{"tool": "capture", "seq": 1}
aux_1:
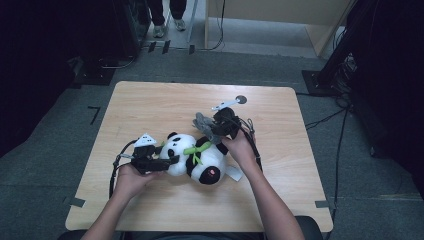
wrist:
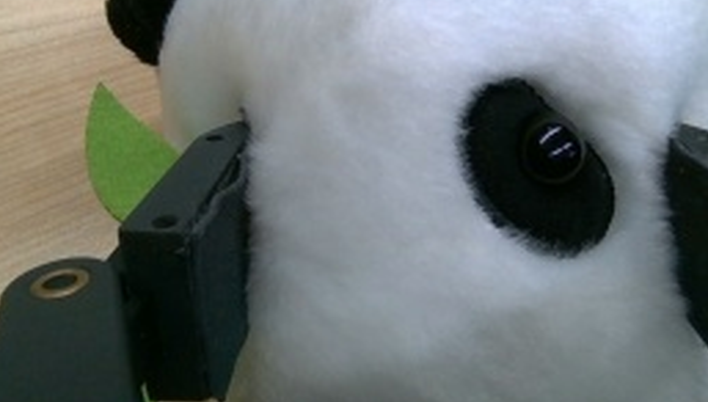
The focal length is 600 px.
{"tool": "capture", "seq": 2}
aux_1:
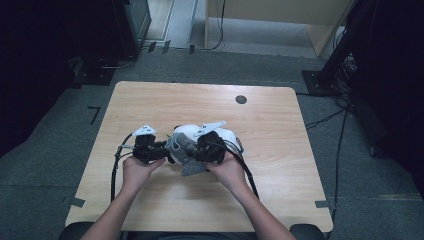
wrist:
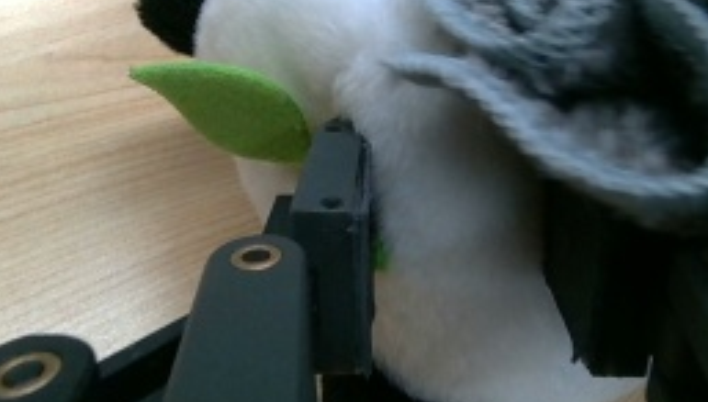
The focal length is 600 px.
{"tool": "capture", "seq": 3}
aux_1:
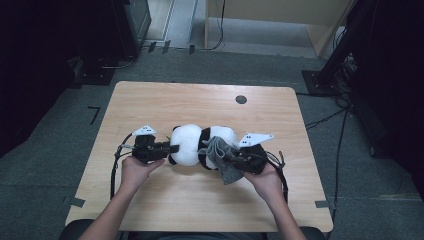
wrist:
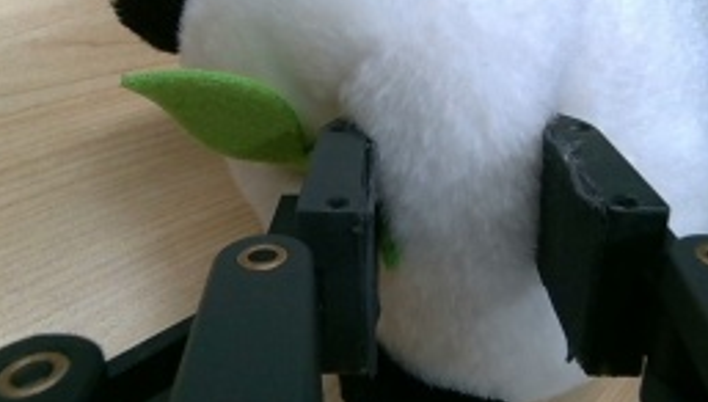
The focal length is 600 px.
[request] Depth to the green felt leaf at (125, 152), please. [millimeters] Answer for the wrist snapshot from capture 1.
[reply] 155 millimetres
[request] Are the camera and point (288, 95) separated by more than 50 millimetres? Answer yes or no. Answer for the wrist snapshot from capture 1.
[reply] Yes
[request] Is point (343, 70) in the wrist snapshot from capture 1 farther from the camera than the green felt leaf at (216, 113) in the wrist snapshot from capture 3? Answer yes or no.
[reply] No
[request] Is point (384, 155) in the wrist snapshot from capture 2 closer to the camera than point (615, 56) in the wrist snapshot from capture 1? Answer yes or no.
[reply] No
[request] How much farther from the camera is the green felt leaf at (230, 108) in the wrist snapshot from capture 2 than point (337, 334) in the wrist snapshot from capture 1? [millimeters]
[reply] 35 millimetres
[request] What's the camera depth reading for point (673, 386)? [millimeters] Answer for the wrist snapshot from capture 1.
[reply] 80 millimetres
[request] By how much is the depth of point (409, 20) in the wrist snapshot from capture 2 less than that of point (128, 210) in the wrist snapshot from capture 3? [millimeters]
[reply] 74 millimetres
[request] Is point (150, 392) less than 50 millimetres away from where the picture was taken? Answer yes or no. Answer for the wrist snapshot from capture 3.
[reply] No
